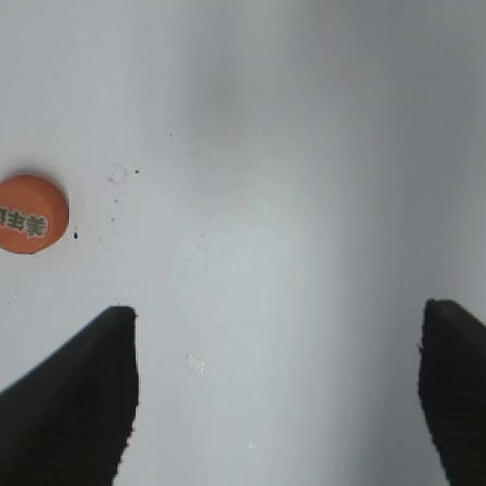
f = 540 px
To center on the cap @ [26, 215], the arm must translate left.
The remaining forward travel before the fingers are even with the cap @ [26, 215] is 8.3 cm.
